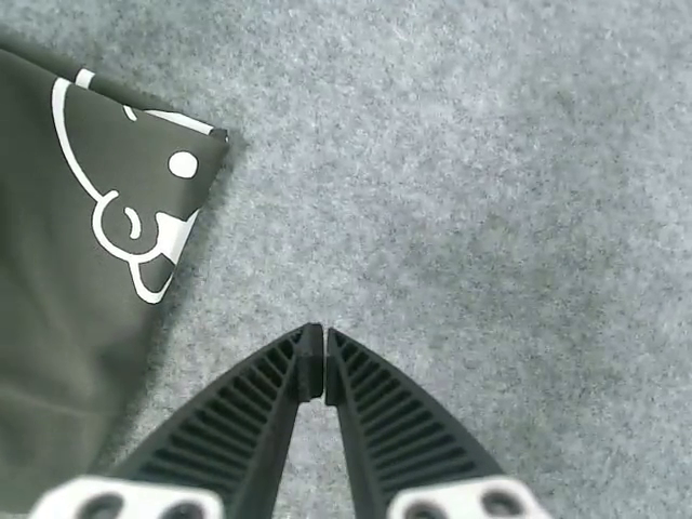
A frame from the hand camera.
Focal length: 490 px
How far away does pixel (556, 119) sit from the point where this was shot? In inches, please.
8.6 inches

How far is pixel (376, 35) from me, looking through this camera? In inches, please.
8.2 inches

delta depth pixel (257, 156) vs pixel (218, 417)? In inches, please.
4.3 inches

